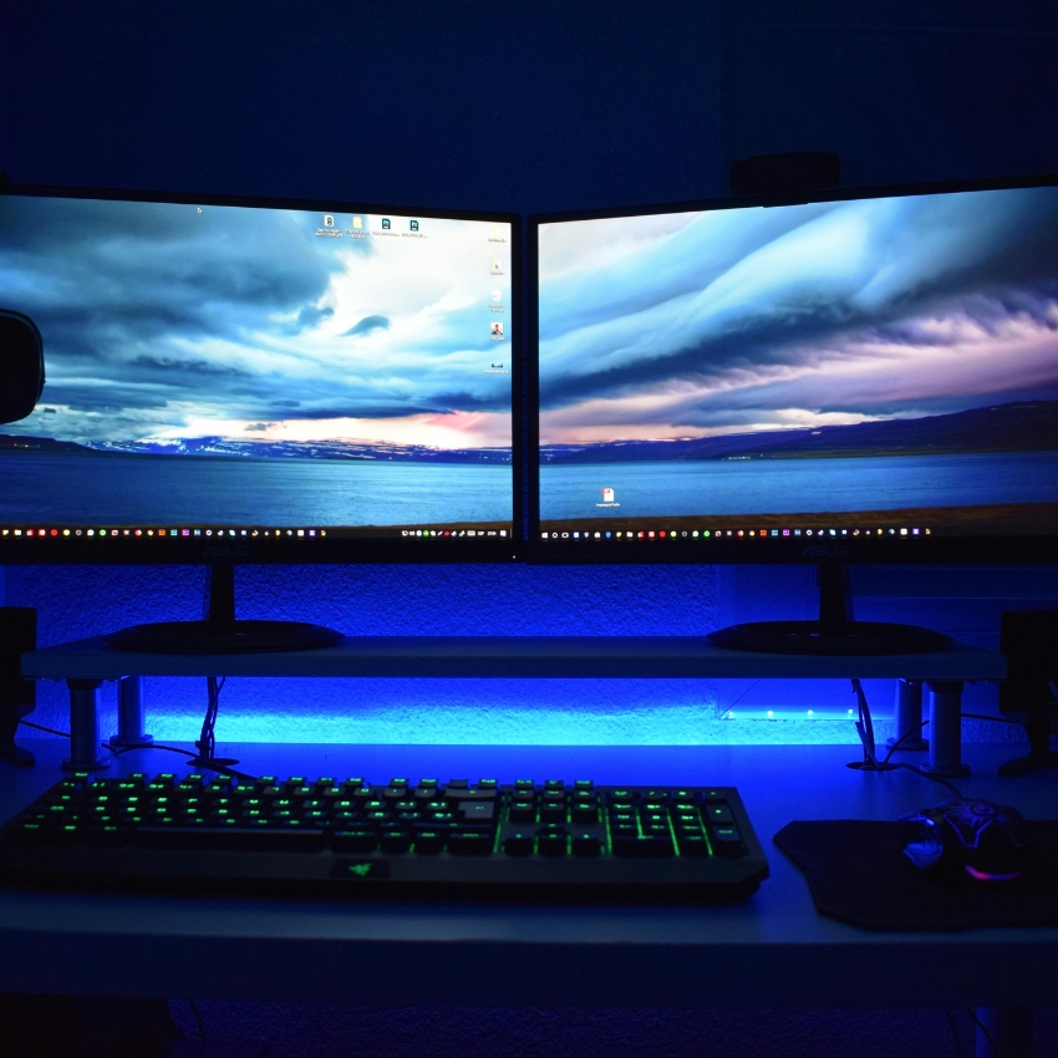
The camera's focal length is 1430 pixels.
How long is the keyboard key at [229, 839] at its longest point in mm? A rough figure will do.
126 millimeters

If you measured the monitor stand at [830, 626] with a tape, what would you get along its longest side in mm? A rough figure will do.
199 millimeters

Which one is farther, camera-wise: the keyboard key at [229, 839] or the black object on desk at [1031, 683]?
the black object on desk

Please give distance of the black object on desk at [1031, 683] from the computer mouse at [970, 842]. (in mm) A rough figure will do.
334 millimeters

